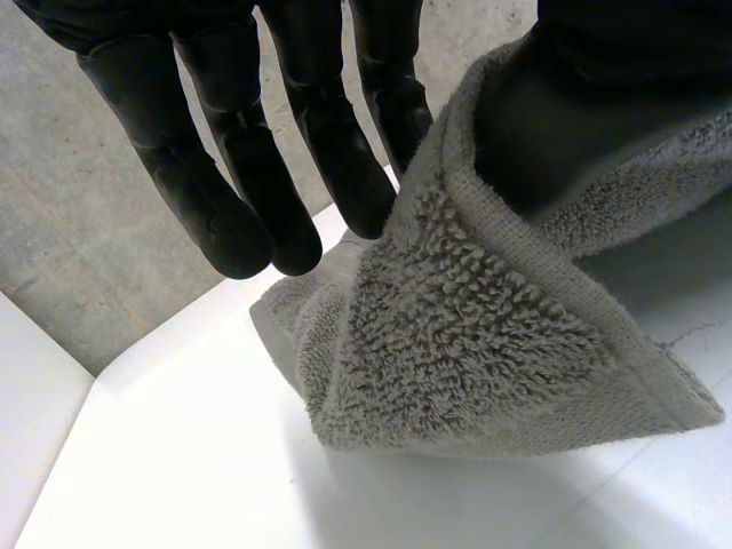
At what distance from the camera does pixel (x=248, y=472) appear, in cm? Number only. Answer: 27.3
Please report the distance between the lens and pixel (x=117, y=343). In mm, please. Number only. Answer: 592
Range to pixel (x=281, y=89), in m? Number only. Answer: 0.585
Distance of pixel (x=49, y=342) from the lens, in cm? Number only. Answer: 54.1
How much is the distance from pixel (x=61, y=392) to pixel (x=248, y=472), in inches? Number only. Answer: 13.6
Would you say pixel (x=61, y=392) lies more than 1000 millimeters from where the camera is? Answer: no
